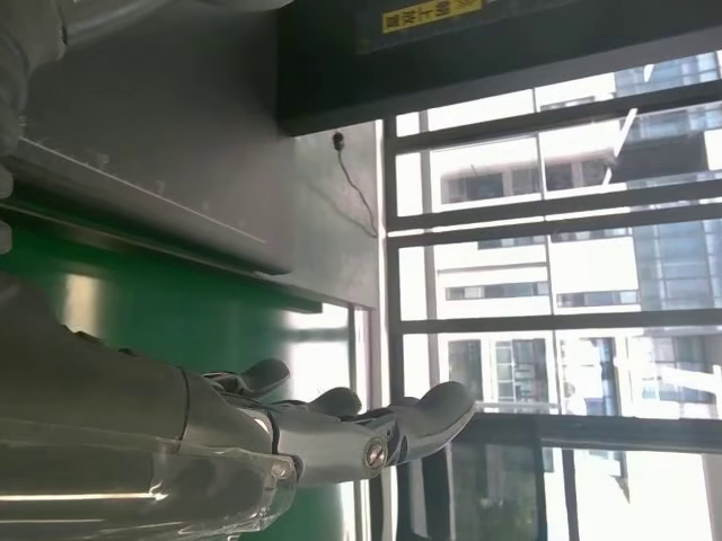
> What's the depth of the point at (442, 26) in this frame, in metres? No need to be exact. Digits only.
0.44
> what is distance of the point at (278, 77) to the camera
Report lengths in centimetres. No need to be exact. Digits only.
50
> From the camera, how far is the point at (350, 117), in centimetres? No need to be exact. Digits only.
48
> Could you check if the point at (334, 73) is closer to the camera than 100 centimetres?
Yes
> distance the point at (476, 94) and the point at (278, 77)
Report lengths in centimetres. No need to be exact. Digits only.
20
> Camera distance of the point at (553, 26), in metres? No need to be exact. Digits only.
0.41
